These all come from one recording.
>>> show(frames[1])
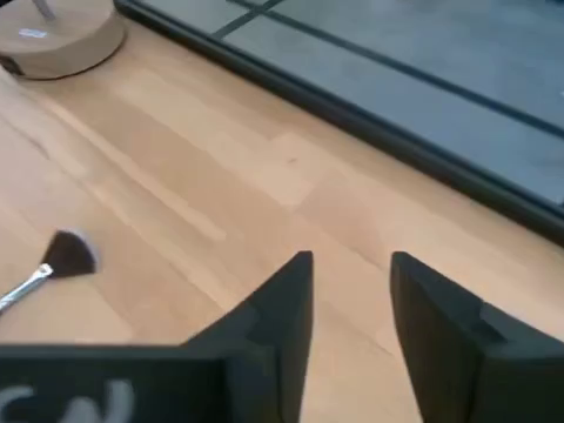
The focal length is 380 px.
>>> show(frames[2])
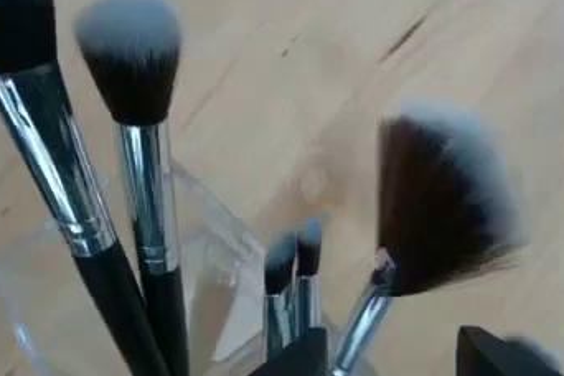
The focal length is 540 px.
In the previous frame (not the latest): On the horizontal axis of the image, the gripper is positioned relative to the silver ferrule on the right.
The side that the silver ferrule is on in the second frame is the left.
